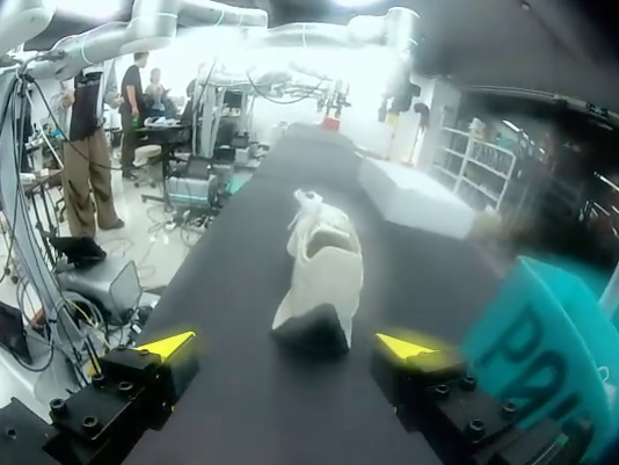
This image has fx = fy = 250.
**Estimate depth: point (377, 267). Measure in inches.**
Around 16.5 inches

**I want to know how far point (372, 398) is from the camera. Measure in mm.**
Around 201 millimetres

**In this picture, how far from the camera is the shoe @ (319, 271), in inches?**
Around 8.3 inches

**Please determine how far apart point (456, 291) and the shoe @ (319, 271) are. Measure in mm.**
Around 339 millimetres

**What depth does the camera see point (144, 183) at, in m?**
Around 2.467 metres

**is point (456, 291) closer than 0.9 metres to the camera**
Yep

